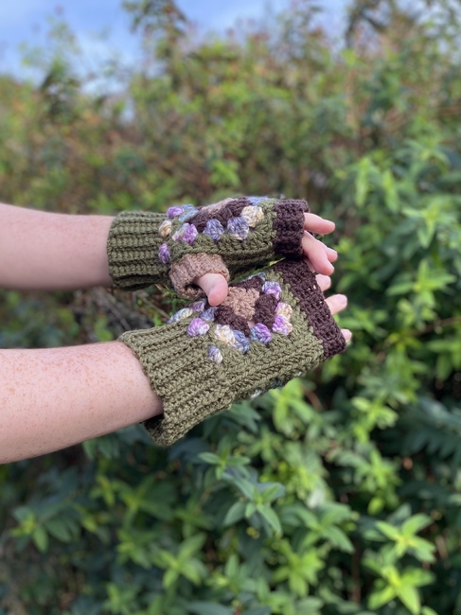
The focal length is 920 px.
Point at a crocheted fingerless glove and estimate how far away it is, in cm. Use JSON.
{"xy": [235, 347], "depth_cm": 75.0}
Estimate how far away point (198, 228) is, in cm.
79.6
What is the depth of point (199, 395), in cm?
73.8
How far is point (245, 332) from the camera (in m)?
0.758
